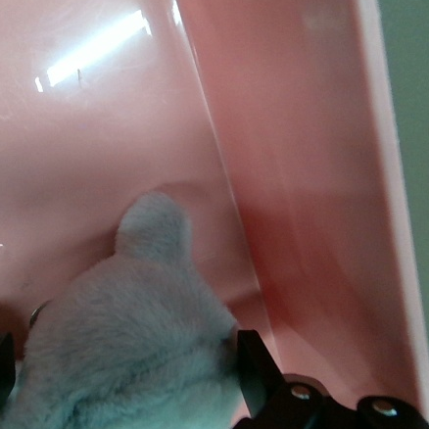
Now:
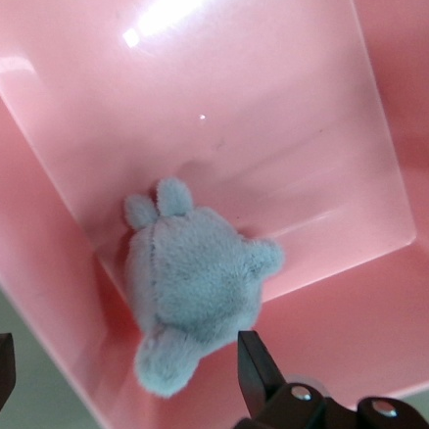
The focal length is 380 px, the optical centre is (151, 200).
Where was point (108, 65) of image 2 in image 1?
out of view
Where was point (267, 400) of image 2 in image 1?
on the gripper
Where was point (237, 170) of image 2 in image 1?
hidden
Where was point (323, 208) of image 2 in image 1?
hidden
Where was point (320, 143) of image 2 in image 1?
hidden
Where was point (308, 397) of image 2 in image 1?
on the gripper
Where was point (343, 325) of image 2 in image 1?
out of view
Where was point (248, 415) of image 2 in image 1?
on the gripper
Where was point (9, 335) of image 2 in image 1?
on the gripper
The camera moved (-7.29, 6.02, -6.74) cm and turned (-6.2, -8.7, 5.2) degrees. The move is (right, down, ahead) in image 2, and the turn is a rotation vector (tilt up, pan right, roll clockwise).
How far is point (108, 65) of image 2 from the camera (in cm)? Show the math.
Match in image 1: out of view, so can't triangulate
Depth ≈ 23.6 cm
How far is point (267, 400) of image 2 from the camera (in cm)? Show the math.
Match in image 1: it moves with the camera, so can't triangulate
Depth ≈ 11.1 cm
